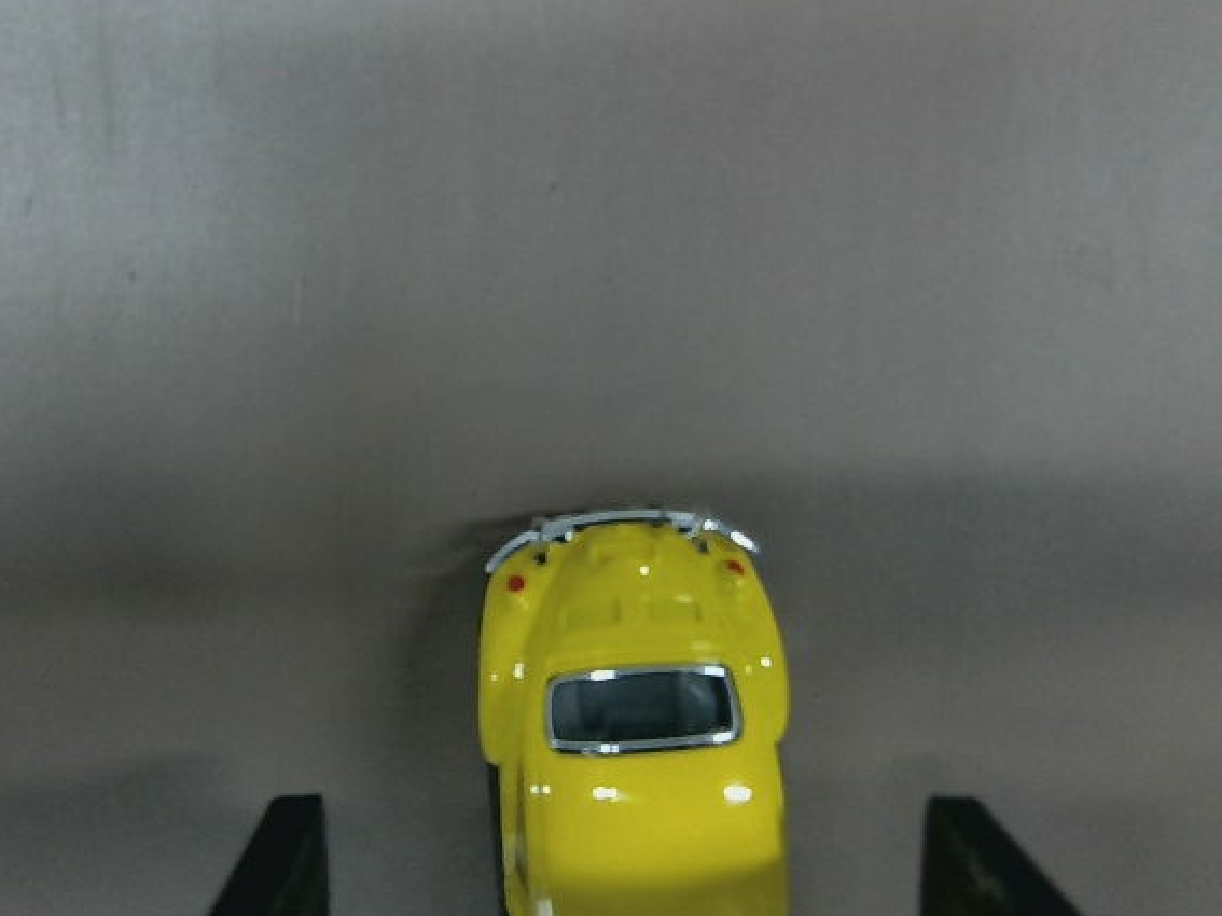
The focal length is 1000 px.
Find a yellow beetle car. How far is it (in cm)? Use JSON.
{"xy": [634, 692], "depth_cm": 13.7}
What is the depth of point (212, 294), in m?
0.160
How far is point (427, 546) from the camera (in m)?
0.166
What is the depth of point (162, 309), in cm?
16.0
